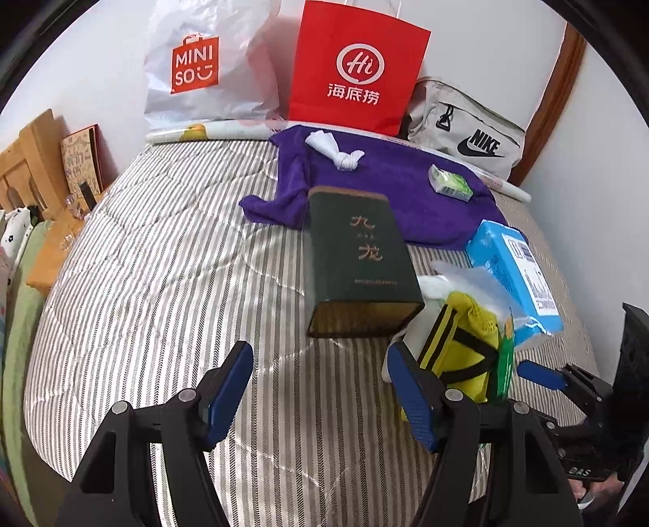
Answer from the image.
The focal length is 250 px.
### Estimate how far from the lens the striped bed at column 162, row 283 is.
8.0 inches.

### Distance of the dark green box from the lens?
6.8 inches.

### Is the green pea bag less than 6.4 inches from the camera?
Not in frame.

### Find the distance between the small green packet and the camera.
13.9 inches.

